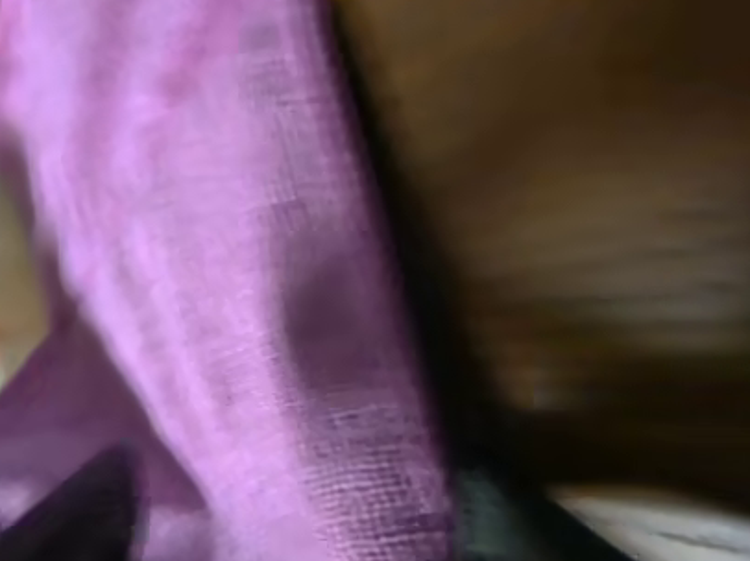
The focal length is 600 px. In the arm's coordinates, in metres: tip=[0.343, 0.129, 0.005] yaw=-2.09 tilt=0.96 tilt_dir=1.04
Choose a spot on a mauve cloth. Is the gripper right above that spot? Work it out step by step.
Mauve cloth: pixel (152, 109)
Spot straight below the gripper: (349, 454)
Gap right in the picture ~ -0.094 m
Gap up in the picture ~ 0.043 m
Picture right, in the arm's axes = (cos(yaw), sin(yaw)) = (cos(-2.09), sin(-2.09)) = (-0.496, -0.868)
Picture up, in the arm's axes = (-sin(yaw), cos(yaw)) = (0.868, -0.496)
Move = gap right * picture right + gap up * picture up = -0.094 * (-0.496, -0.868) + 0.043 * (0.868, -0.496) = (0.084, 0.060) m
Target = tip + move = (0.343, 0.129) + (0.084, 0.060) = (0.427, 0.189) m
Length of the move = sqrt(0.084**2 + 0.060**2) = 0.103 m
Lined up (within 0.02 m)? 0.103 >= 0.02, so no
